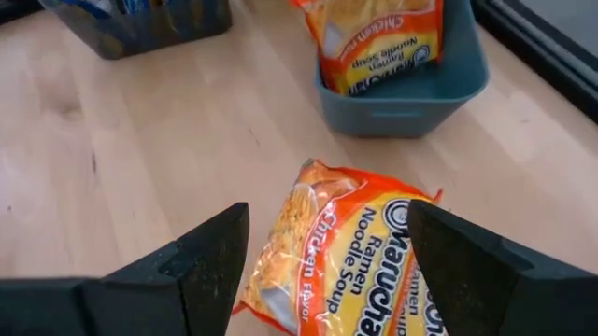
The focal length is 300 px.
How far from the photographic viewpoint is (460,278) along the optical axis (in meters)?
0.08

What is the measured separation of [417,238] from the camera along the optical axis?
0.10m

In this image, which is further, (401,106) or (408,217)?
(401,106)

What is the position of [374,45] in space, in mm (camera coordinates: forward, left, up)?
(285, -71, 115)

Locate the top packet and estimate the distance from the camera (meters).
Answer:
(363, 247), 0.194 meters

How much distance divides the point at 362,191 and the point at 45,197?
1.056 feet

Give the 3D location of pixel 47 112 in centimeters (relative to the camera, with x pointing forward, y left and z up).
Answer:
(35.8, 29.8, 6.6)

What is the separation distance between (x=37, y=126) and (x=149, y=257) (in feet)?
1.30

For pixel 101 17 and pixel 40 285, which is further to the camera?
pixel 101 17

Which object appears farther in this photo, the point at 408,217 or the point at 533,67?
the point at 533,67

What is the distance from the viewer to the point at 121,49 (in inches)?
14.73

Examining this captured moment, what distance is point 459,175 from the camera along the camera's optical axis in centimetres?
29.9

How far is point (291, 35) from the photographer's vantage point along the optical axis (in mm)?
390

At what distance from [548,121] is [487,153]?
0.08m

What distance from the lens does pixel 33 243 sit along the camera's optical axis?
292 mm

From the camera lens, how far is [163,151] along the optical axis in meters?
0.33

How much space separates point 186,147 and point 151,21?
161mm

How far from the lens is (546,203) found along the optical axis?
28.2cm
